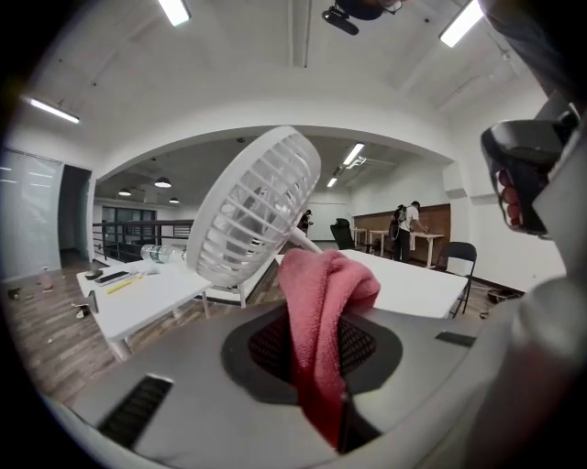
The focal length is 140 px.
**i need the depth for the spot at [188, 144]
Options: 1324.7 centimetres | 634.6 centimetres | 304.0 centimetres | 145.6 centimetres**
145.6 centimetres

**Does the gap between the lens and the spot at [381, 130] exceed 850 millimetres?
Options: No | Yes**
Yes

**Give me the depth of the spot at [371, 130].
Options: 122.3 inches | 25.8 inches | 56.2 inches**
56.2 inches

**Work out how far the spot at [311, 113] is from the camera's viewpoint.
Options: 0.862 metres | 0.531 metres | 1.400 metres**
1.400 metres

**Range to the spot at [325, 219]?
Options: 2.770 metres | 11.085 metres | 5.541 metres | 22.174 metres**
5.541 metres

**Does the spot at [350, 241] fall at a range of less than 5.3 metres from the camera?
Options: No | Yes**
Yes

